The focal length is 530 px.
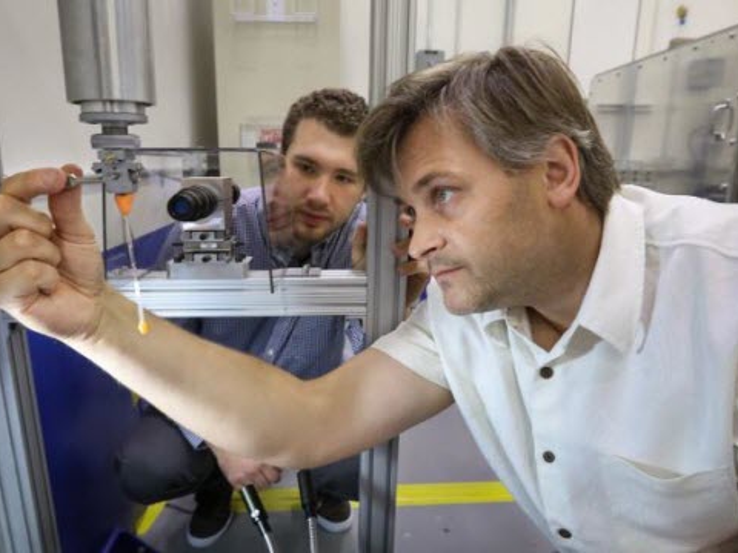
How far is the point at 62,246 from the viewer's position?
1.84 ft

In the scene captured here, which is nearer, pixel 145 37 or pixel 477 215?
pixel 145 37

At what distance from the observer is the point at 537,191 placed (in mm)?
676

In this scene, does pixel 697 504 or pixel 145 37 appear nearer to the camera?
pixel 145 37

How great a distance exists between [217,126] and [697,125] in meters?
1.81

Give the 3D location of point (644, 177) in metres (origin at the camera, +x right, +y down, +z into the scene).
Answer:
(0.93, -0.34, 1.86)

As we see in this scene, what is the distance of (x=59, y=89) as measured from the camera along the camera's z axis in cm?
107

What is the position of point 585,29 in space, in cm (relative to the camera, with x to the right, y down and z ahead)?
(105, -120, 265)

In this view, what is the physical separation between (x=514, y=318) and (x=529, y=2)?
2340 millimetres

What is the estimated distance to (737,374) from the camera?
0.61m

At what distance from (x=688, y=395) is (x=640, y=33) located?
8.66 feet

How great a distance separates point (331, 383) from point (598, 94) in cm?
204

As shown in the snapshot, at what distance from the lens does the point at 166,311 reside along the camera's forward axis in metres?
0.72

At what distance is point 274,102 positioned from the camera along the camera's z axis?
2208 mm

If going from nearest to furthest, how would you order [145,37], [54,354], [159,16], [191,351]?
[145,37] < [191,351] < [54,354] < [159,16]

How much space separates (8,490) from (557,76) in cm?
98

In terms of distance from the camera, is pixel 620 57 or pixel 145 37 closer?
pixel 145 37

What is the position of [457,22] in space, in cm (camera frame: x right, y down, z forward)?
(42, -123, 259)

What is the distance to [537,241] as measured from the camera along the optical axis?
678mm

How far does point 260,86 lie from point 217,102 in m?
0.20

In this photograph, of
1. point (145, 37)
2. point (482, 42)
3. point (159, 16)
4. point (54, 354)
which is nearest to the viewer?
point (145, 37)

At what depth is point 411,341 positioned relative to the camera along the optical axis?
76 centimetres

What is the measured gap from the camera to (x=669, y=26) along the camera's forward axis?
8.97ft
